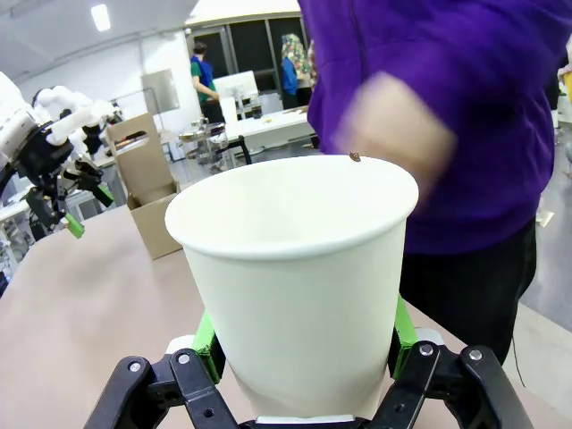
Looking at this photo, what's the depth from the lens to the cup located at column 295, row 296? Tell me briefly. Looks like 0.077 m.
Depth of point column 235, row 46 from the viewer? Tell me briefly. 5.630 m from the camera.
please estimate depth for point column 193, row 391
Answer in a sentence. The depth is 0.082 m.
